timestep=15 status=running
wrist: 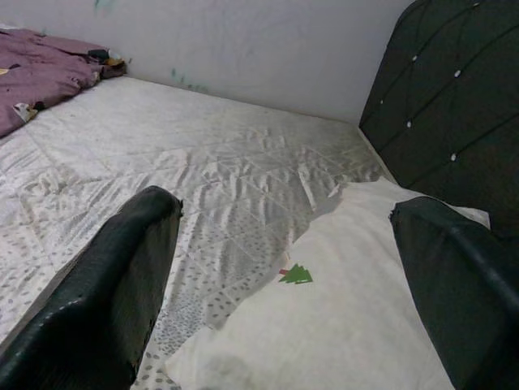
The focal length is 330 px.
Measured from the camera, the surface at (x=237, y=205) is 0.769 m away.
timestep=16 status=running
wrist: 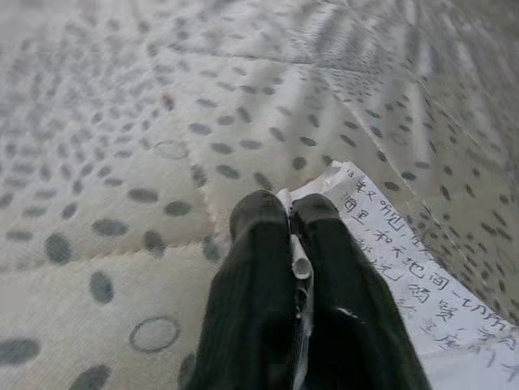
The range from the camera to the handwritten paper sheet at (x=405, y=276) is 0.117 m.
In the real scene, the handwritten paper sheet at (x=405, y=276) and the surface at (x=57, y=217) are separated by 0.112 m, point to point.
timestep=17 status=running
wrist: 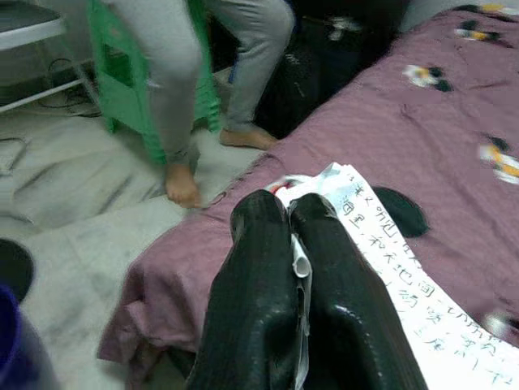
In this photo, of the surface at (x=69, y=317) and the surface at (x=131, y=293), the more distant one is the surface at (x=69, y=317).
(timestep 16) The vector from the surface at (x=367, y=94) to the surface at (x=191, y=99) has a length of 0.114 m.
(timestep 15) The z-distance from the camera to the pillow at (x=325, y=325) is 0.364 m.
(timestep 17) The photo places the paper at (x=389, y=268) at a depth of 0.109 m.
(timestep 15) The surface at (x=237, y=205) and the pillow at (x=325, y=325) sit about 0.438 m from each other.
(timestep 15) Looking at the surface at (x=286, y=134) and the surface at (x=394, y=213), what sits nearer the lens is the surface at (x=394, y=213).
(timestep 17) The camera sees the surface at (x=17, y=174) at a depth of 1.047 m.
